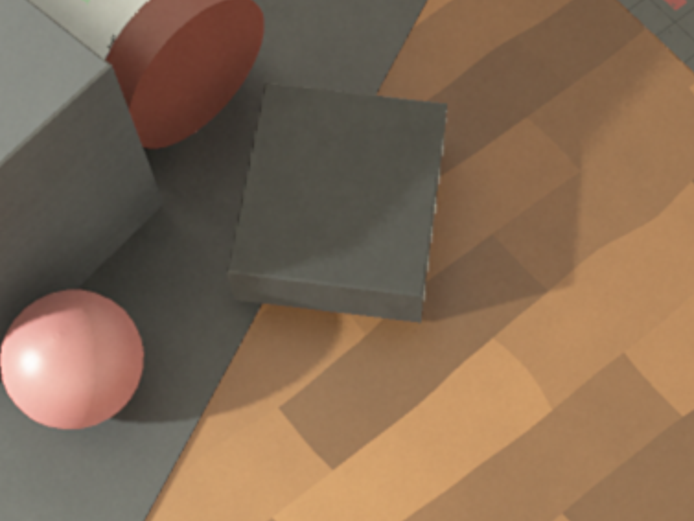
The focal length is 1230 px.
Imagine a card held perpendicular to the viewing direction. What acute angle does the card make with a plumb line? 67 deg
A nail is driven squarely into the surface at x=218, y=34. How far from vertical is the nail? 90 deg
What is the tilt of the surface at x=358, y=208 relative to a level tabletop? 0 deg
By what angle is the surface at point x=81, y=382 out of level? 43 deg
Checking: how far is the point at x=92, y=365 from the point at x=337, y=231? 88mm
